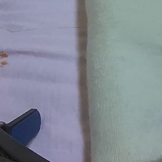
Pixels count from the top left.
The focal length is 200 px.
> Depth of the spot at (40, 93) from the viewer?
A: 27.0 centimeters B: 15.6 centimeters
B: 15.6 centimeters
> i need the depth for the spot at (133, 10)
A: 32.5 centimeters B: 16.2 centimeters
B: 16.2 centimeters
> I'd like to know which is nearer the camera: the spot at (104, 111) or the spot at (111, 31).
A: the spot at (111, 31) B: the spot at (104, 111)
B: the spot at (104, 111)
